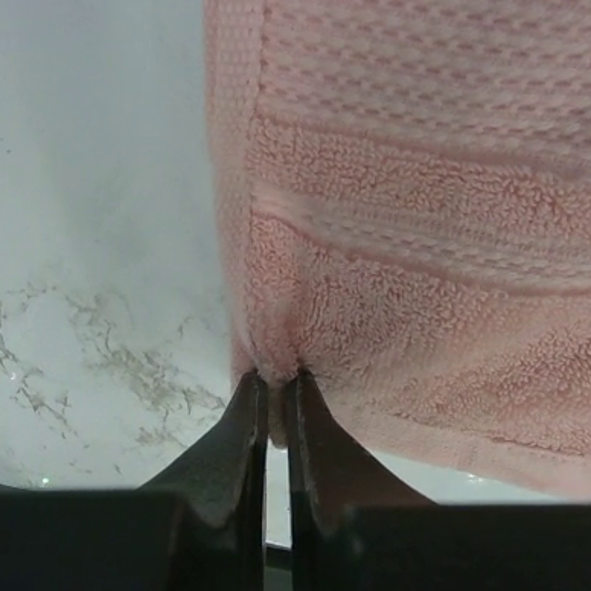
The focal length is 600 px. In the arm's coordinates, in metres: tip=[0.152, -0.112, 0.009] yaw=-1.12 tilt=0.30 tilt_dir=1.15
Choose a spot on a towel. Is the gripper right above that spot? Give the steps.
Towel: at (488, 151)
Spot straight below the gripper: (281, 380)
Error right in the picture ≈ 0.038 m
Error up in the picture ≈ 0.065 m
Picture right, in the arm's axes = (cos(yaw), sin(yaw)) = (cos(-1.12), sin(-1.12)) = (0.436, -0.900)
Picture up, in the arm's axes = (-sin(yaw), cos(yaw)) = (0.900, 0.436)
Move = error right × picture right + error up × picture up = 0.038 × (0.436, -0.900) + 0.065 × (0.900, 0.436) = (0.075, -0.006) m
Goal = tip + move = (0.152, -0.112) + (0.075, -0.006) = (0.227, -0.118) m
Length of the move = √(0.075² + (-0.006)²) = 0.075 m
Lined up (within 0.02 m)? 0.075 ≥ 0.02, so no
